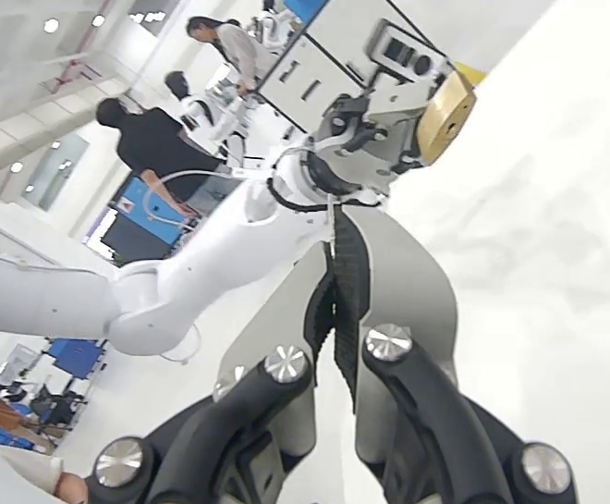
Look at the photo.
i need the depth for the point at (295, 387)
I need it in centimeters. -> 8.3
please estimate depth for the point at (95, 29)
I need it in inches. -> 227.7
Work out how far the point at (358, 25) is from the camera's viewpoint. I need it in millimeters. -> 1737
